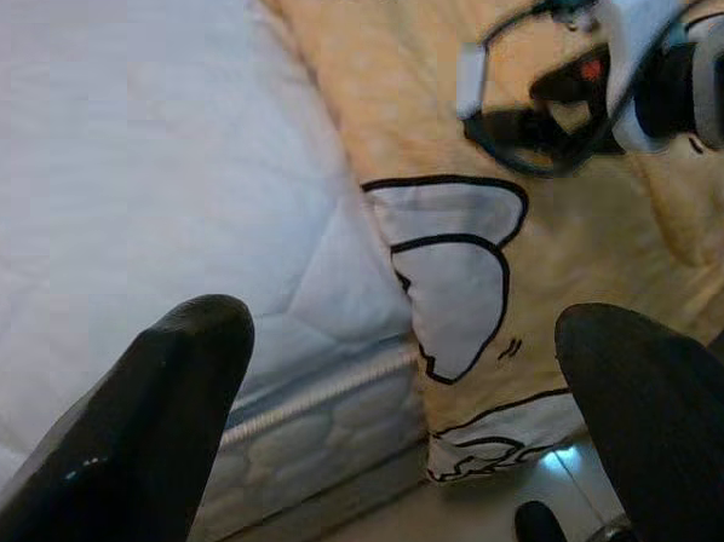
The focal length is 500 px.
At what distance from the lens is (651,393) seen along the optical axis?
2.78 inches

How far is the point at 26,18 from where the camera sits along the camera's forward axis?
448 mm

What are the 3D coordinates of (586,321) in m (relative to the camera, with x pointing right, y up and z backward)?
(0.042, -0.010, -0.093)

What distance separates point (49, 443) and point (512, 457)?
0.501 m

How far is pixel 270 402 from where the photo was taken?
1.117 ft

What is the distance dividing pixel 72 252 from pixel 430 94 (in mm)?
262

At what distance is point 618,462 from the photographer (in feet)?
0.258

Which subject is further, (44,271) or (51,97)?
(51,97)

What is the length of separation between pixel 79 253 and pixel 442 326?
0.803ft

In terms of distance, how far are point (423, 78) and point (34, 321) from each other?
30.1cm

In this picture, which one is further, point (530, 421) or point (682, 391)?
point (530, 421)

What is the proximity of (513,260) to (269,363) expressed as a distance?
19.0 cm

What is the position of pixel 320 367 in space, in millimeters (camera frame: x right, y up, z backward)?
(-29, -68, -345)

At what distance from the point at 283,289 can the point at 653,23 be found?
0.246m

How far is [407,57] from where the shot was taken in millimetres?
367

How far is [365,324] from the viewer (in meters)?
0.344

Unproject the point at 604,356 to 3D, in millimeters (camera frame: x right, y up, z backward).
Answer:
(42, -15, -84)

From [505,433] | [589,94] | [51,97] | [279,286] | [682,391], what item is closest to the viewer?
[682,391]

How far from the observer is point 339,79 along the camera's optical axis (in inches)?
14.05

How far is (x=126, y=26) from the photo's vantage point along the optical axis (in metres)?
0.441

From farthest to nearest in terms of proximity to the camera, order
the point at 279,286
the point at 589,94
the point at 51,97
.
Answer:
the point at 51,97 > the point at 279,286 > the point at 589,94

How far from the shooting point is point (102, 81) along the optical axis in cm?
39.6

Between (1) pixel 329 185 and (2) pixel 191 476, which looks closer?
(2) pixel 191 476
